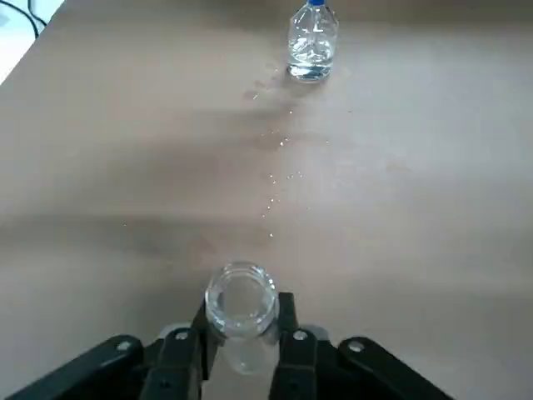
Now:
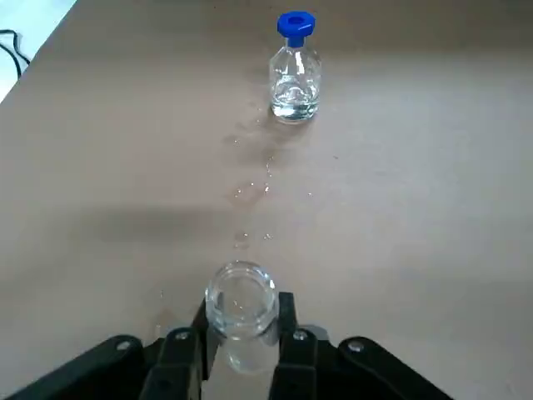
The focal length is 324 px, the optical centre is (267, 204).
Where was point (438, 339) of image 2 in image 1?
[449, 260]
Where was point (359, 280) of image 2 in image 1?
[376, 212]
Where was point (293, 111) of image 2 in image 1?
[309, 71]
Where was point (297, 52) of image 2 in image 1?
[317, 10]
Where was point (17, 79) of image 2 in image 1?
[34, 40]
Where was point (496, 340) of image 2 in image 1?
[500, 260]
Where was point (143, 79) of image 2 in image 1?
[162, 42]
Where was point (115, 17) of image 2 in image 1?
out of view
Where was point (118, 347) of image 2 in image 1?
on the gripper
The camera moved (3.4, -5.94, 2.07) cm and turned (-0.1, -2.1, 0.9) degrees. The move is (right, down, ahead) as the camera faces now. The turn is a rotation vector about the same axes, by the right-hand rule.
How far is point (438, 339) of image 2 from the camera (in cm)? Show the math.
Match in image 1: (449, 260)
Lens distortion: small
Corrected for the turn = (449, 260) rotated by (0.1, 2.1, -0.9) degrees = (466, 258)
Disparity in y = 258 - 339 = -81 px
Pixels from centre = 258 - 204 = 54 px
Depth = (focal length * move down - pixels from centre * move ahead) / disparity = (324 * (-5.94) - 54 * 2.07) / (-81) = (-1924.56 - 111.78) / (-81) = -2036.34 / (-81) = 25.1 cm
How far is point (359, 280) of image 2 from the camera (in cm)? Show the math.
Match in image 1: (376, 212)
Lens distortion: small
Corrected for the turn = (376, 212) rotated by (0.1, 2.1, -0.9) degrees = (389, 210)
Disparity in y = 210 - 280 = -70 px
Pixels from centre = 210 - 204 = 6 px
Depth = (focal length * move down - pixels from centre * move ahead) / disparity = (324 * (-5.94) - 6 * 2.07) / (-70) = (-1924.56 - 12.42) / (-70) = -1936.98 / (-70) = 27.7 cm
